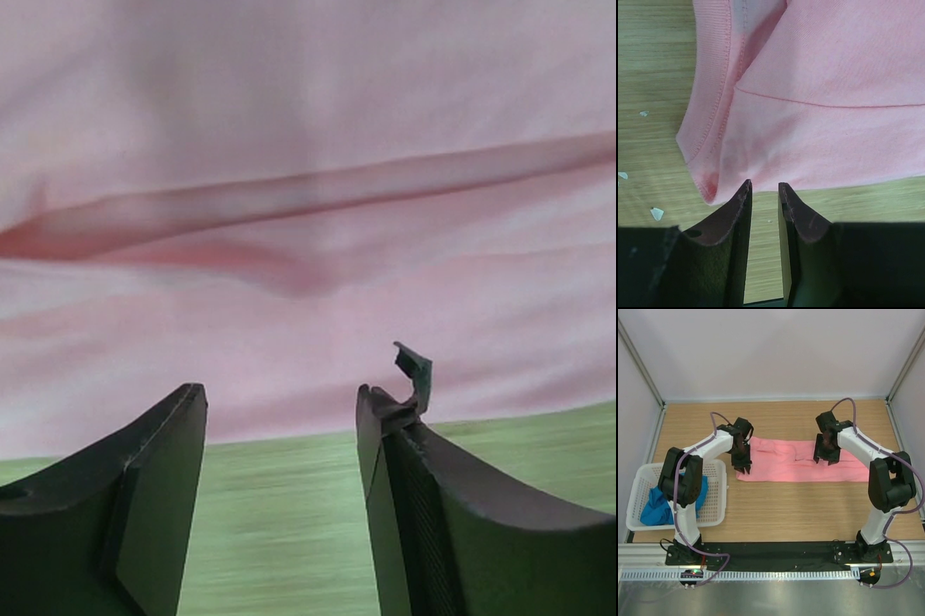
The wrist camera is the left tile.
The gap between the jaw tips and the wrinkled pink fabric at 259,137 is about 8 centimeters.
